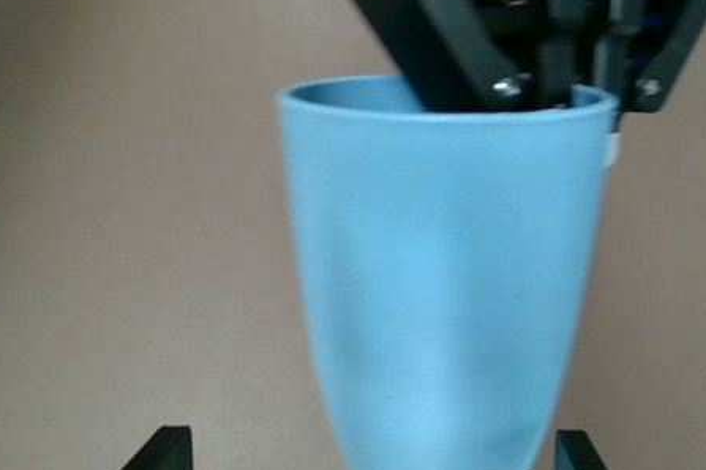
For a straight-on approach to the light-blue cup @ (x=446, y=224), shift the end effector 0.7 inches to the right and 2.4 inches up.
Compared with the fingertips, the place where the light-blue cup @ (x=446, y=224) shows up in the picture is higher.
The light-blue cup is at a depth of 5.7 inches.
